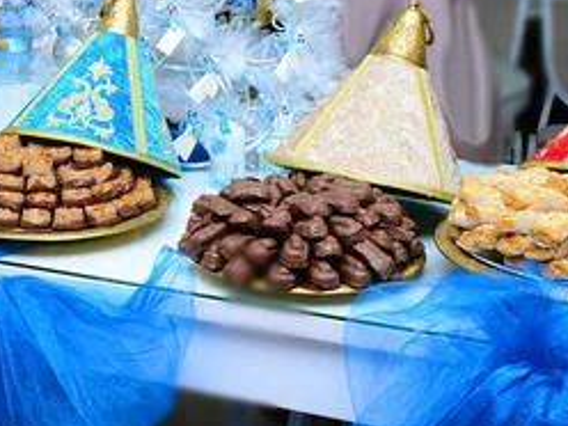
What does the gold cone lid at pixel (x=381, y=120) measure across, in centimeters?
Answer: about 24.5 centimeters
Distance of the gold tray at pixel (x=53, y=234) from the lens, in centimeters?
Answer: about 230.9 centimeters
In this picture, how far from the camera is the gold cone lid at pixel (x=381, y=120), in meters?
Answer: about 2.366 meters
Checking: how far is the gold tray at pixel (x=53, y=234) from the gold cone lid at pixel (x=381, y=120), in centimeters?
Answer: about 50.4 centimeters
